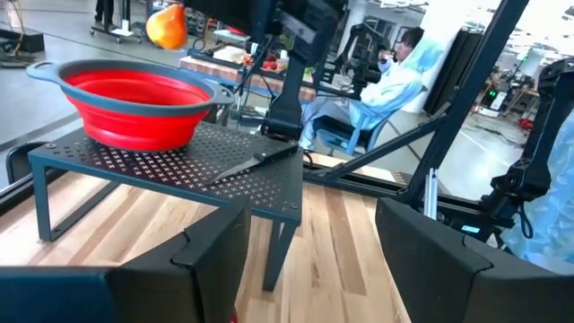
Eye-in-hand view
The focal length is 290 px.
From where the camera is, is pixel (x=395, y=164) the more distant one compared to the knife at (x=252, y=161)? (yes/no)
Yes
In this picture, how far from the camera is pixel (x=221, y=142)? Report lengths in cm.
46 cm
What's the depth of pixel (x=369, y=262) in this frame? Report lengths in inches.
20 in
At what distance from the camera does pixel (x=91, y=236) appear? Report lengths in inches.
16 in
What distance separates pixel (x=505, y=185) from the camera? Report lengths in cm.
72 cm
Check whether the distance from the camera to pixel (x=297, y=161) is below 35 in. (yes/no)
Yes
